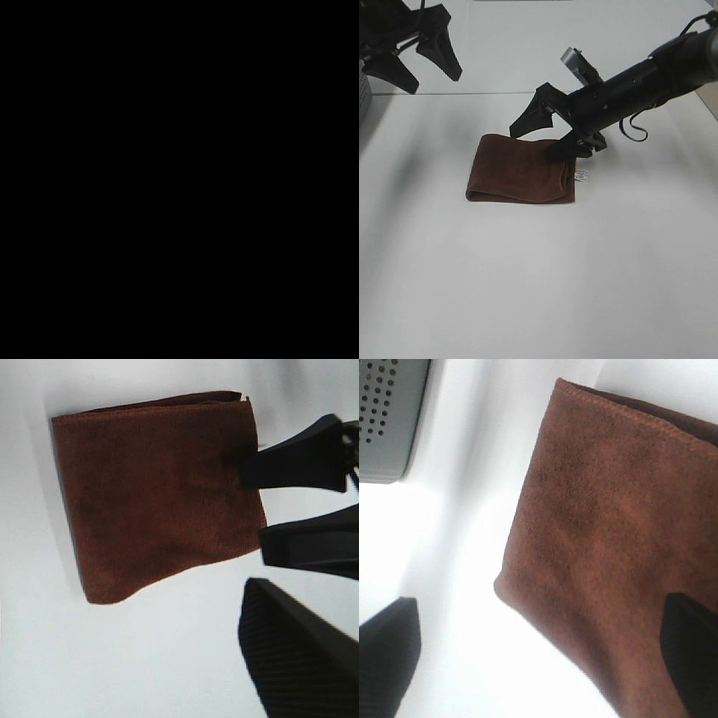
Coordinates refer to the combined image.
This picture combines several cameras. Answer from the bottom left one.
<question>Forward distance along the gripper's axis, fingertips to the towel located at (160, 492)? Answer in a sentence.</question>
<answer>Moving straight along its axis, the tool tip reaches the level of the towel located at (160, 492) after 182 millimetres.</answer>
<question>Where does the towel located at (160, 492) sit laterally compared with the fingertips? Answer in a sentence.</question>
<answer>The off-center distance of the towel located at (160, 492) from the gripper centerline is 32 millimetres to the right.</answer>
